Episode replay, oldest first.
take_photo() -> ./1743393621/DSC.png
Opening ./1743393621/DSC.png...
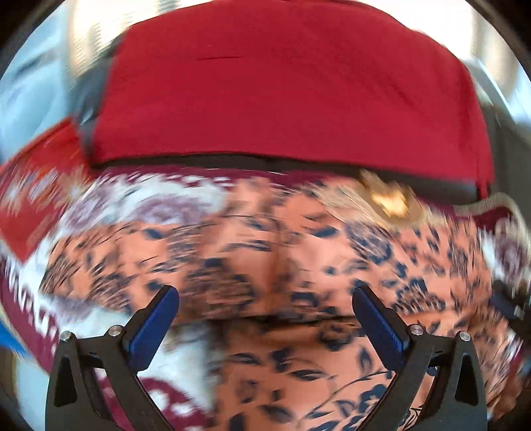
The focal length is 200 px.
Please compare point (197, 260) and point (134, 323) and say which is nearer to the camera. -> point (134, 323)
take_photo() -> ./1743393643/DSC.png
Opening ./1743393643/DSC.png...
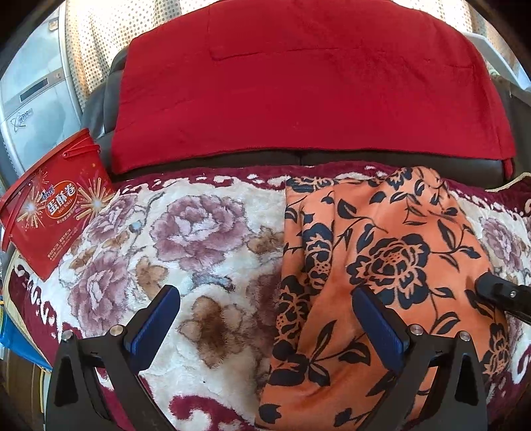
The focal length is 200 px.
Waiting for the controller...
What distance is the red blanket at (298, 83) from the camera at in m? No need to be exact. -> 0.36 meters
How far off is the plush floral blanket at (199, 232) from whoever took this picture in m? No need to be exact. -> 0.28 meters
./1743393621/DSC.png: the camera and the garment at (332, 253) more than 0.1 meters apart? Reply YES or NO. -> YES
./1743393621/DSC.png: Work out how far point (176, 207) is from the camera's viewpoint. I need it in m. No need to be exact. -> 0.32 meters
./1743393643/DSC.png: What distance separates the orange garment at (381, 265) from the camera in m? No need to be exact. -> 0.15 meters
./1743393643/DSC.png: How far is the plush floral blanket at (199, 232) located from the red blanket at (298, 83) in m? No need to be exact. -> 0.38 meters
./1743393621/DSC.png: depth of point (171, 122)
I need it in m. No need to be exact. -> 0.41 meters
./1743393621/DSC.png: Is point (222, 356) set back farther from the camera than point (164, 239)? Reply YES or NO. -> NO
